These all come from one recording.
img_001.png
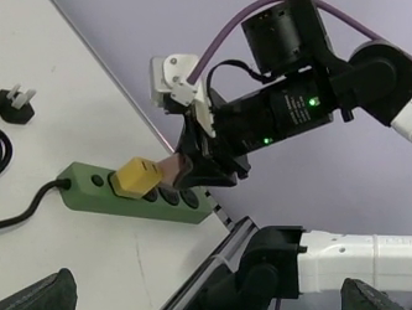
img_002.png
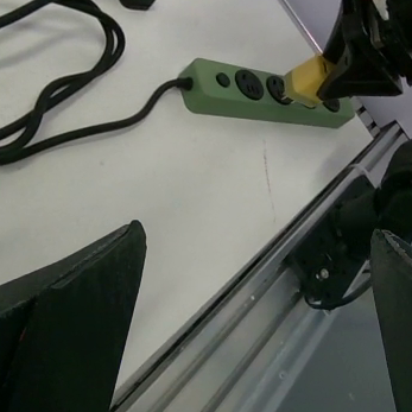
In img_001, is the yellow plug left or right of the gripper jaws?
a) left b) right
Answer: a
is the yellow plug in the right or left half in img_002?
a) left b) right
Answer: b
